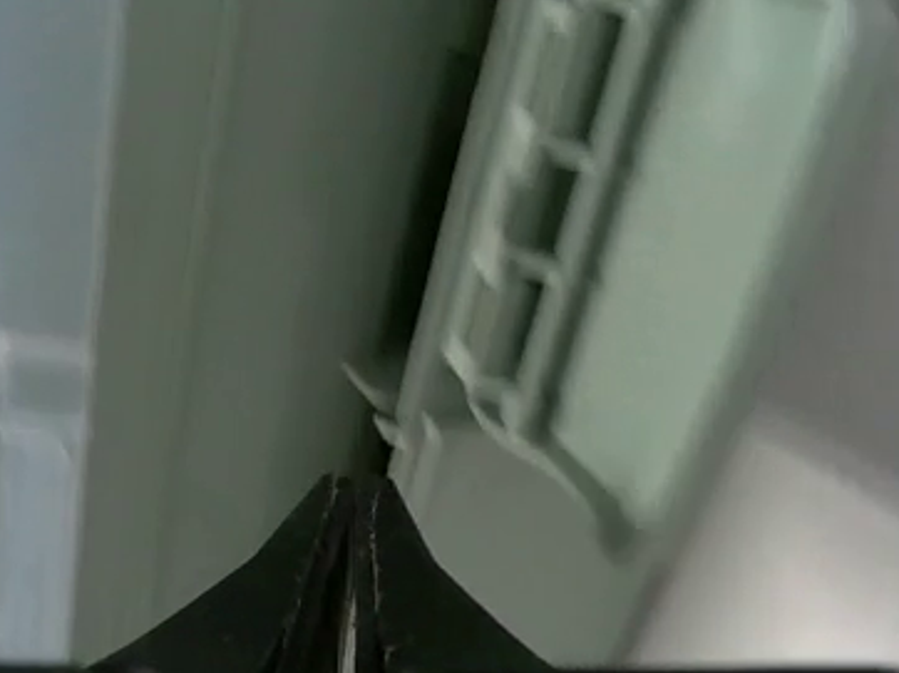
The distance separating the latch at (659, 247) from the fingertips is 6.1 centimeters.
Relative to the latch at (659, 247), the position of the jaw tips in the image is lower.
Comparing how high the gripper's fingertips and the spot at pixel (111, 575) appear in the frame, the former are higher.
